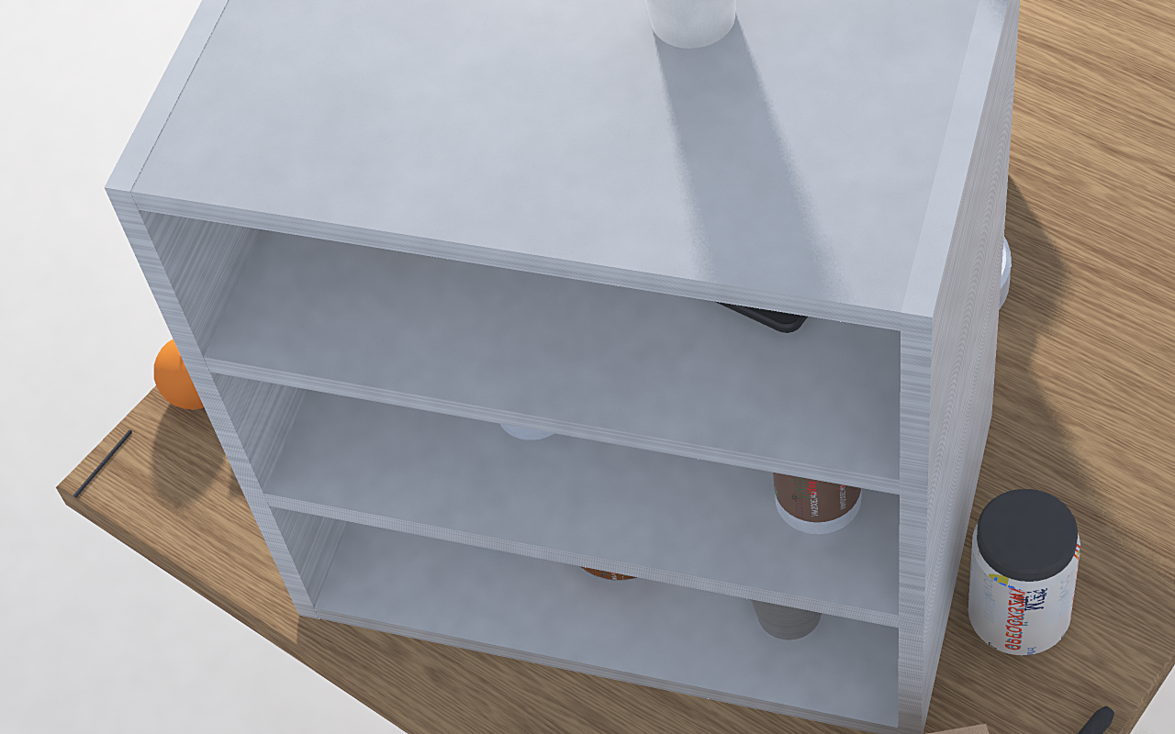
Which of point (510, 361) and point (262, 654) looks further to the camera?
point (262, 654)

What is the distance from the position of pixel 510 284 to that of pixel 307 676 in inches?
47.68

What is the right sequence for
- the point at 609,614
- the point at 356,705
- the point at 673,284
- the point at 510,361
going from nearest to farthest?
the point at 673,284 → the point at 510,361 → the point at 609,614 → the point at 356,705

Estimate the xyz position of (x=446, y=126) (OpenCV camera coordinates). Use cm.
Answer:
(-8.0, -13.7, 122.5)

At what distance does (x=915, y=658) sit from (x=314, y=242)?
1.563 feet

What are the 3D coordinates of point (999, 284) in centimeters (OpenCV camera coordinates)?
(28.9, -5.8, 151.7)

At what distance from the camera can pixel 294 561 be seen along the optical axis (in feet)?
5.115

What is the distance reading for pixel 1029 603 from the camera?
4.842 ft

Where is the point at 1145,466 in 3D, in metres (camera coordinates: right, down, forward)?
(0.419, 0.075, 1.622)

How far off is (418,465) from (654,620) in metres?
0.222

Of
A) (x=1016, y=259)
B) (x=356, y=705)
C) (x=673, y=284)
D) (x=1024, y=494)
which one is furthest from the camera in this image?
(x=356, y=705)

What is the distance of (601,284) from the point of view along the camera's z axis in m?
1.351

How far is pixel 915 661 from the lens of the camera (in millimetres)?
1417

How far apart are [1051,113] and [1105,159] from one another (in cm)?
6.7

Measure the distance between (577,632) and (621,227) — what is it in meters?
0.491

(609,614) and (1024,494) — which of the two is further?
(609,614)

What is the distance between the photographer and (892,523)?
4.638 feet

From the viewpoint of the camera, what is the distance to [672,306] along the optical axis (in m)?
1.335

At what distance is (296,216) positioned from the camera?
1198 millimetres

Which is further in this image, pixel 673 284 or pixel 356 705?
pixel 356 705

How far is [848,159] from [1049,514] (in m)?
0.402

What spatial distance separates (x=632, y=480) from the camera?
145.6cm

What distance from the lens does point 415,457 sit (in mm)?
1487
